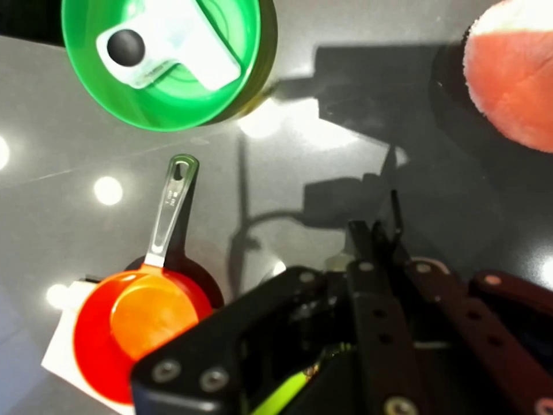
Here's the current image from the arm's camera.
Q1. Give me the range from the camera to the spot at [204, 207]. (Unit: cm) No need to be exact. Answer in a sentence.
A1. Along the camera's viewing axis, the spot at [204, 207] is 32 centimetres out.

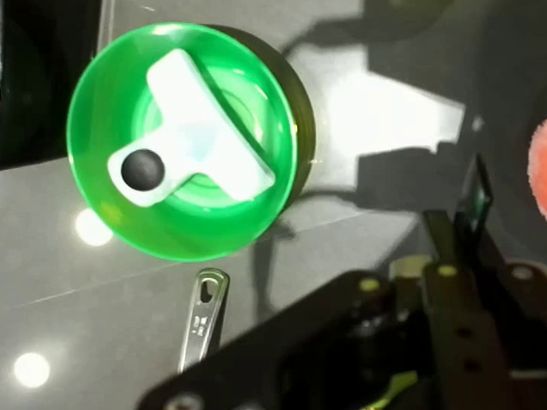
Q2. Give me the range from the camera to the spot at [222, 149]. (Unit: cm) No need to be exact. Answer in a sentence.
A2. Along the camera's viewing axis, the spot at [222, 149] is 31 centimetres out.

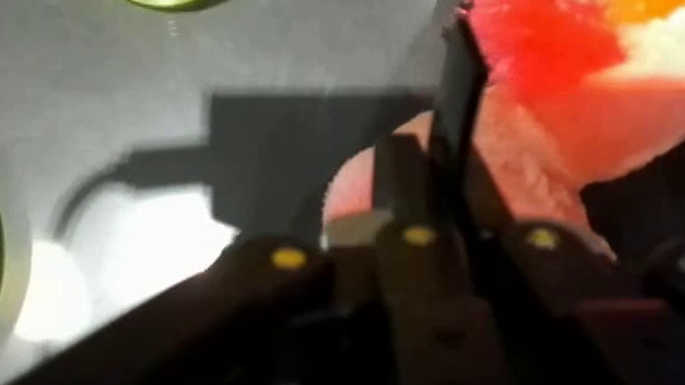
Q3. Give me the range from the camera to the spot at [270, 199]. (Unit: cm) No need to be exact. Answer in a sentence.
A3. Along the camera's viewing axis, the spot at [270, 199] is 34 centimetres out.

